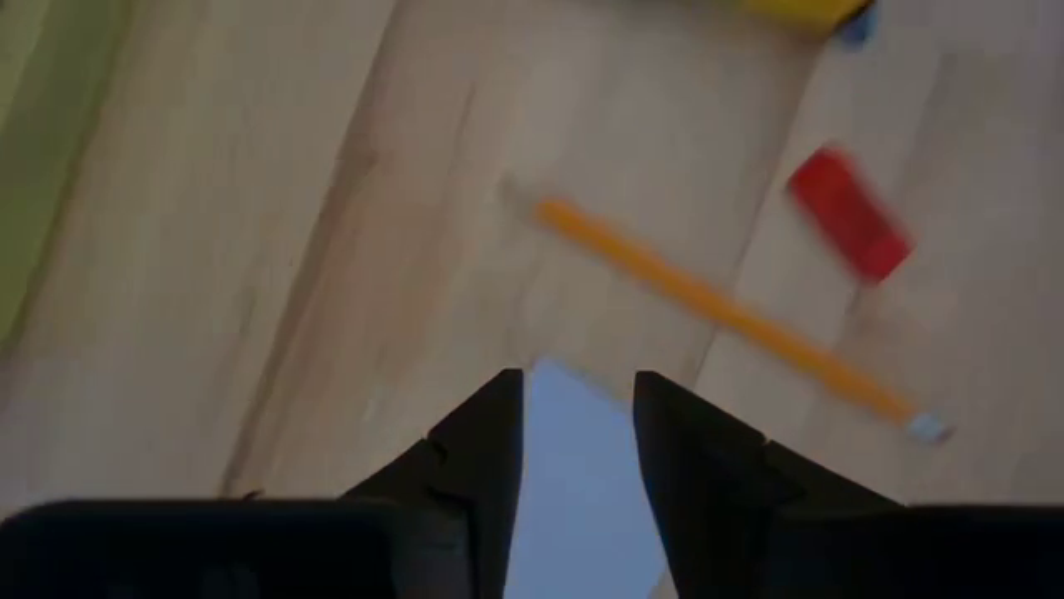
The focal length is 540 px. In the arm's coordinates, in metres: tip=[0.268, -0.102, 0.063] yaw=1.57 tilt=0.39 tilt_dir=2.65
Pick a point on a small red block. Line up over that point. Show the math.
Small red block: pixel (825, 185)
Where the gripper would land: (527, 361)
Offset right in the image ~ 0.108 m
Offset up in the image ~ 0.061 m
Image right, in the arm's axes = (cos(yaw), sin(yaw)) = (cos(1.57), sin(1.57)) = (0.001, 1.000)
Image up, in the arm's axes = (-sin(yaw), cos(yaw)) = (-1.000, 0.001)
Move = offset right * image right + offset up * image up = 0.108 * (0.001, 1.000) + 0.061 * (-1.000, 0.001) = (-0.061, 0.108) m
New position = tip + move = (0.268, -0.102) + (-0.061, 0.108) = (0.207, 0.006) m
Distance to move = sqrt((-0.061)**2 + 0.108**2) = 0.124 m
Lined up before the move (within 0.02 m)? 0.124 >= 0.02, so no
